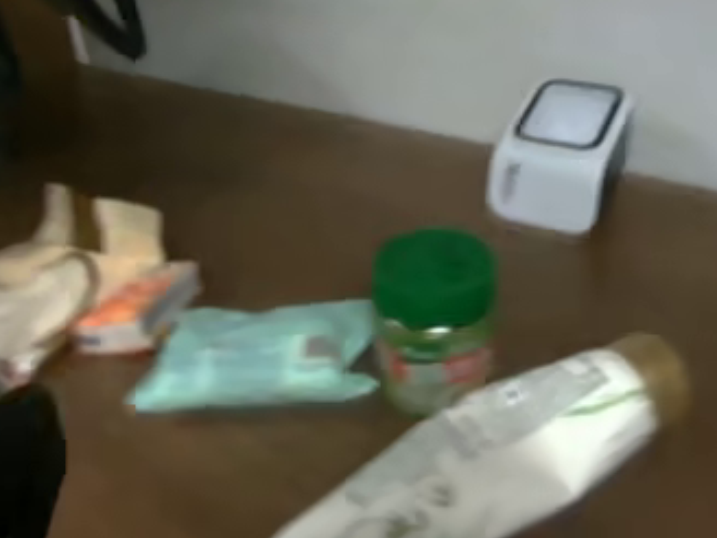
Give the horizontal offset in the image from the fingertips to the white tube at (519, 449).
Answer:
Looks like 4.8cm right.
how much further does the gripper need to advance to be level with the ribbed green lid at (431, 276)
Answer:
About 23.3cm along the axis.
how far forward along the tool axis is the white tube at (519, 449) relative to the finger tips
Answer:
Still 16.3cm.
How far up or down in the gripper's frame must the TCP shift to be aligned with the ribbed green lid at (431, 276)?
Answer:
The gripper should go 12.9cm down.
